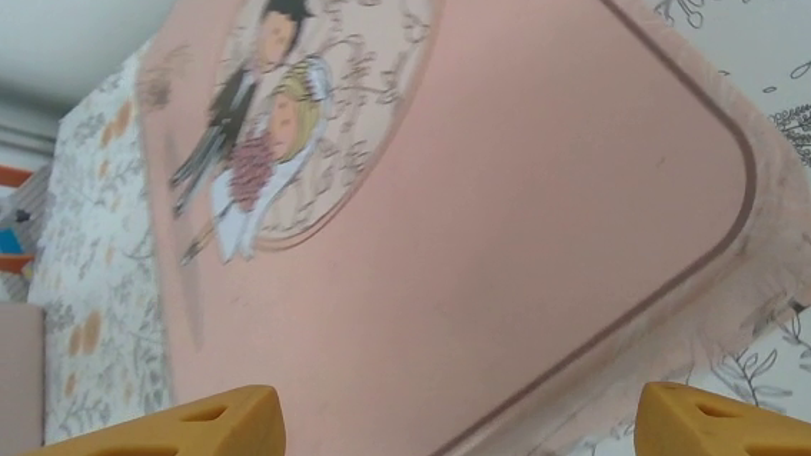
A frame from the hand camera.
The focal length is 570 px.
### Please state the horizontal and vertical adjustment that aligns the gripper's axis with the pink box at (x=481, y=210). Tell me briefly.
Shift 0.4cm to the right and 2.2cm up.

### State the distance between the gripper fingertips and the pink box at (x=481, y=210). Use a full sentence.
The gap from the gripper tips to the pink box is around 3.9cm.

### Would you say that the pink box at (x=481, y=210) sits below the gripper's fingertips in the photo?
No.

